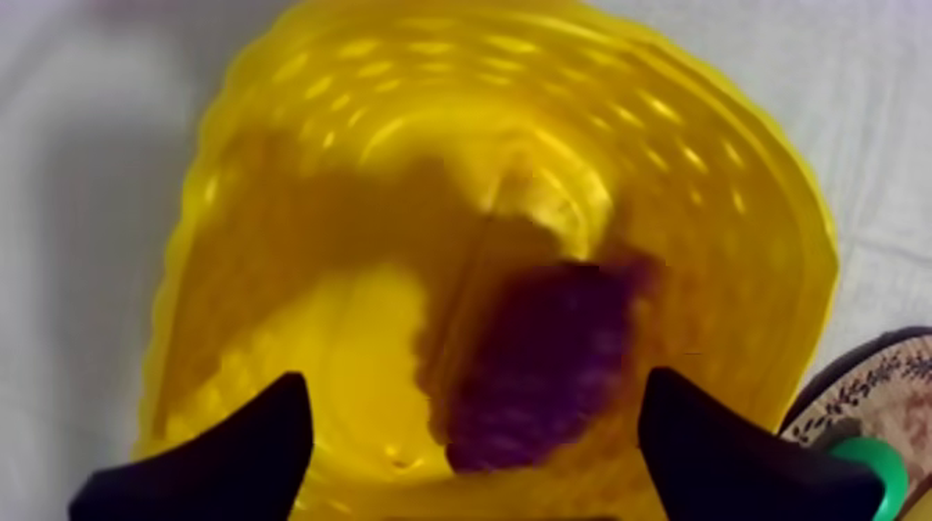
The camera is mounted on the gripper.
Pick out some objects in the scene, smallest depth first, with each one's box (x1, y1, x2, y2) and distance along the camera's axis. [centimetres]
1. yellow plastic basket: [137, 0, 838, 521], 23.1 cm
2. green round object: [829, 438, 908, 521], 24.2 cm
3. patterned plate: [781, 327, 932, 507], 27.3 cm

